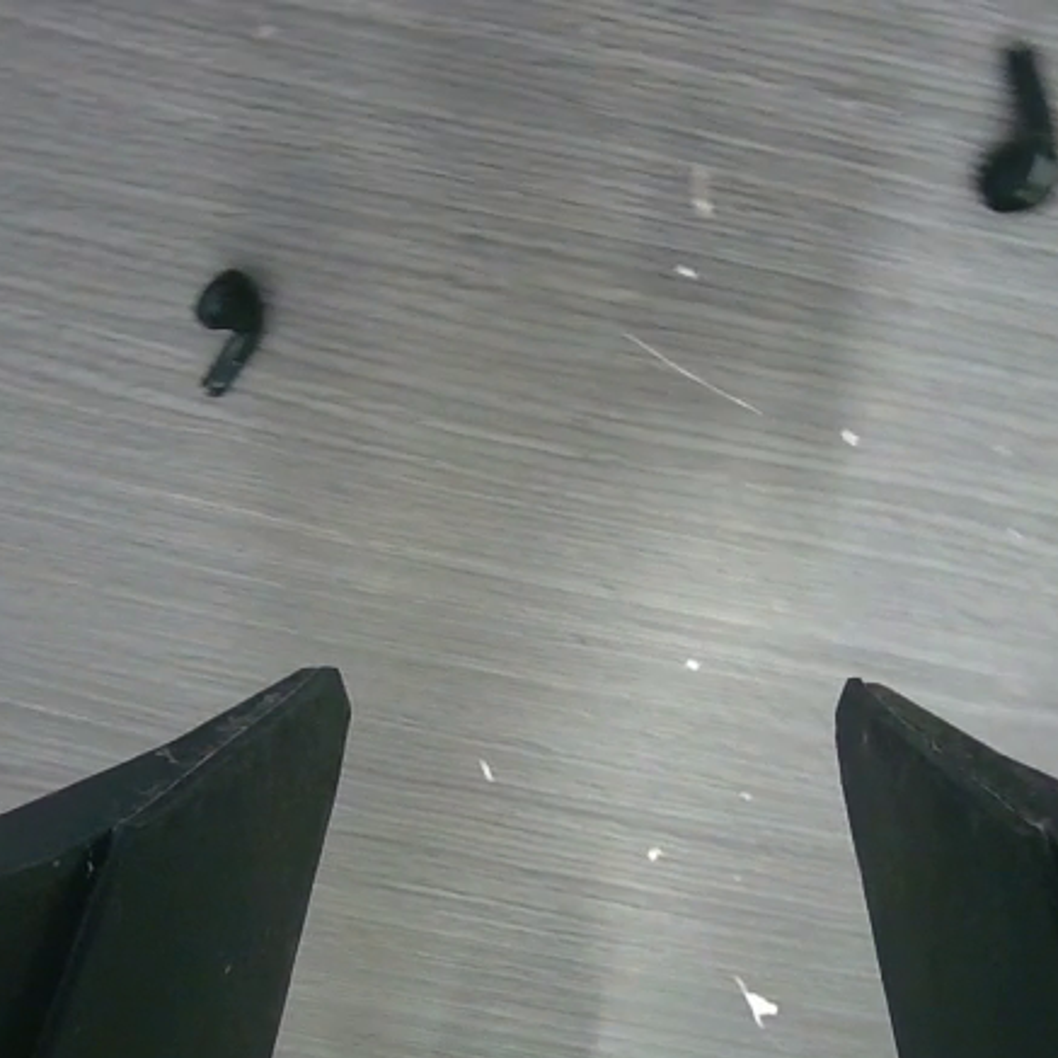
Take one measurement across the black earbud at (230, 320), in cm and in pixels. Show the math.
Actual size ≈ 2.5 cm
Edge pixels: (225, 272), (236, 376)
Apparent size = √((236 − 225)² + (376 − 272)²) = 105 px
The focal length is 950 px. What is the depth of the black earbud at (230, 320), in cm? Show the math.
Depth = focal length × actual size ÷ apparent size = 950 × 2.5 ÷ 105 = 22.6 cm
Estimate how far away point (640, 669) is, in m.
0.260
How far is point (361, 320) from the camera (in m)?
0.228
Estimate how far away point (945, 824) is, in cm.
10.4
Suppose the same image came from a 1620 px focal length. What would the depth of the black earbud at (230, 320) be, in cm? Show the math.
Depth = focal length × actual size ÷ apparent size = 1620 × 2.5 ÷ 105 = 38.6 cm
